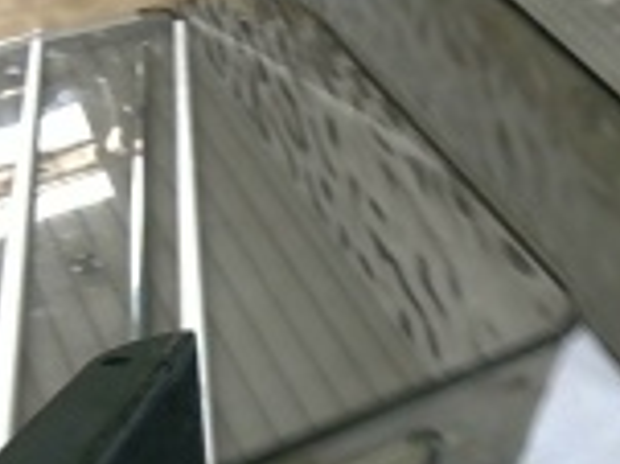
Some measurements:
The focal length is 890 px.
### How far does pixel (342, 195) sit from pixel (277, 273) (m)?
Around 0.032 metres.

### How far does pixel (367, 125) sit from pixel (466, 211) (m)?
Around 0.047 metres.

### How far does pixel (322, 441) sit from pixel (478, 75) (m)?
Around 0.163 metres.

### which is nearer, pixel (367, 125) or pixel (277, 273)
Pixel (367, 125).

